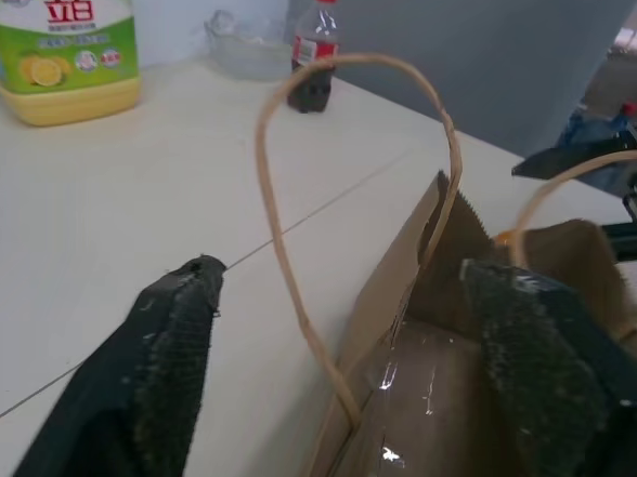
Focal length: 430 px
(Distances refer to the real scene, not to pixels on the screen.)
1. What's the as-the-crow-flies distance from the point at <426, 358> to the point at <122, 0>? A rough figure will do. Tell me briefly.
Roughly 473 millimetres in a straight line.
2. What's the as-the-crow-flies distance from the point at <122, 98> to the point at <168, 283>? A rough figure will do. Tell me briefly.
Roughly 512 millimetres in a straight line.
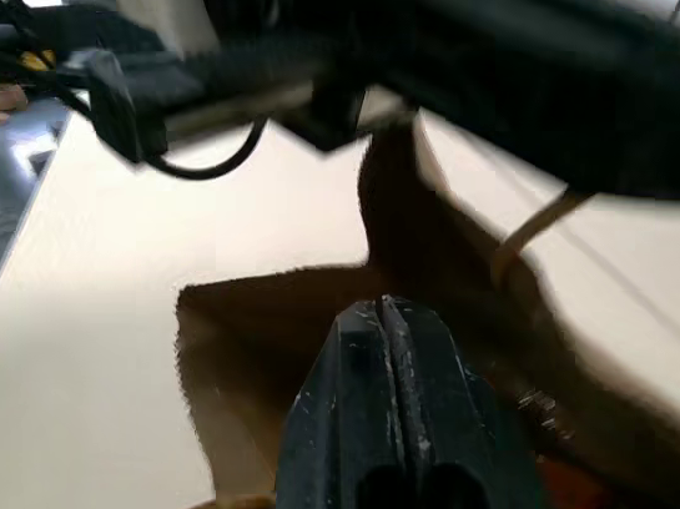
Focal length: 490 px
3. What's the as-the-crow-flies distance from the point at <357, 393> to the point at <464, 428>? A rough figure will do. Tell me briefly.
Roughly 14 millimetres in a straight line.
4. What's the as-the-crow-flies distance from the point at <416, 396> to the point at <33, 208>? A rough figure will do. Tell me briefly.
Roughly 425 millimetres in a straight line.
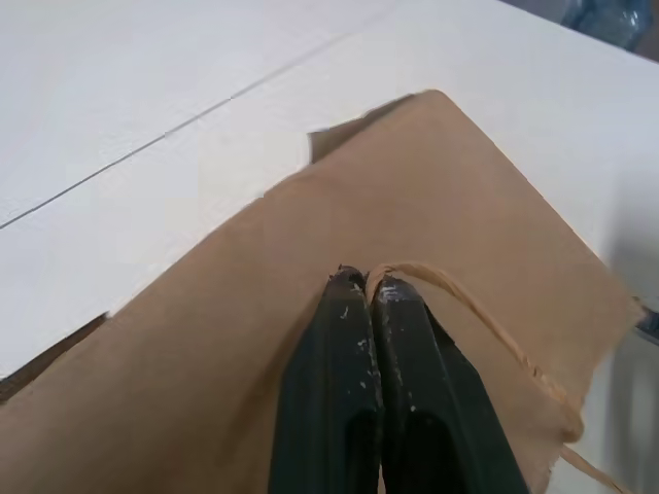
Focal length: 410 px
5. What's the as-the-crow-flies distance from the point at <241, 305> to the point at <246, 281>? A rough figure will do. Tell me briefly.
Roughly 7 millimetres in a straight line.
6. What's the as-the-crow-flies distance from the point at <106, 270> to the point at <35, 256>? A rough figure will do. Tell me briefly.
Roughly 39 millimetres in a straight line.
